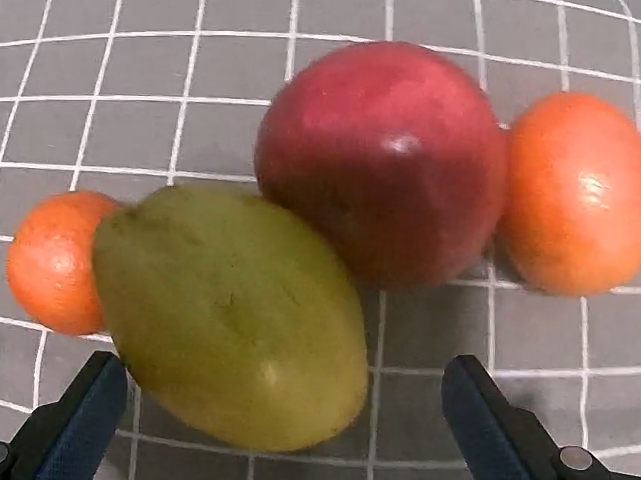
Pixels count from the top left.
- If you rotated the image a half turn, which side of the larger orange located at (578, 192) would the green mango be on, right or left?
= right
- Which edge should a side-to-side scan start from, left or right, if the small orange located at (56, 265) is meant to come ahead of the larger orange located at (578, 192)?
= left
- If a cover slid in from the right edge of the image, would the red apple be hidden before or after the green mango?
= before
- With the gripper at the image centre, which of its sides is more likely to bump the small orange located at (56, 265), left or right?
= left
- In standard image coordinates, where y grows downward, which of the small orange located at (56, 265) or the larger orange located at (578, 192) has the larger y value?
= the small orange
